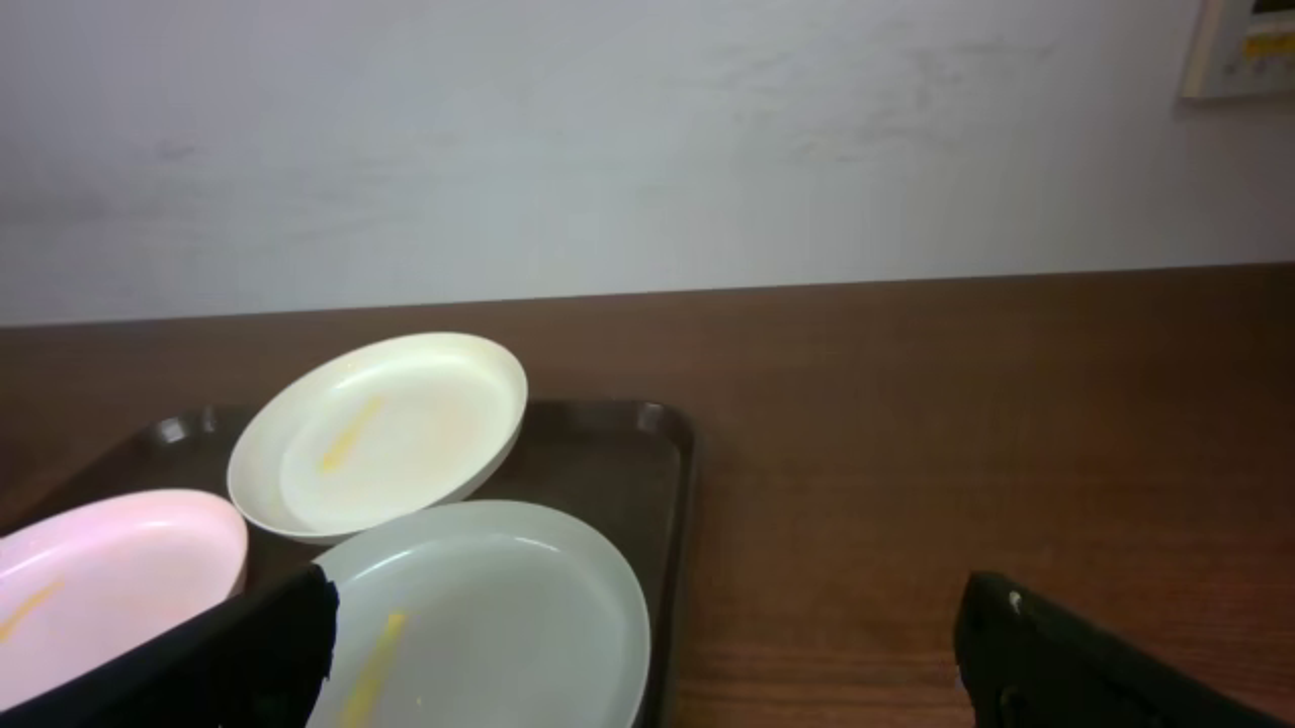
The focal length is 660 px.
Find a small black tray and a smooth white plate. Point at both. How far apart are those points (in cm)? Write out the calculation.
Small black tray: pixel (599, 464), depth: about 40.4 cm
Smooth white plate: pixel (385, 435), depth: about 43.8 cm
Gap across the image: about 14.6 cm
Depth gap = 43.8 - 40.4 = 3.4 cm
Total distance = sqrt(gap across the image^2 + depth gap^2) = sqrt(14.6^2 + 3.4^2) = 15.0 cm
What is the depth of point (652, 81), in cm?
54.0
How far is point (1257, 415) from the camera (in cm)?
37.9
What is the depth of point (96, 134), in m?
0.621
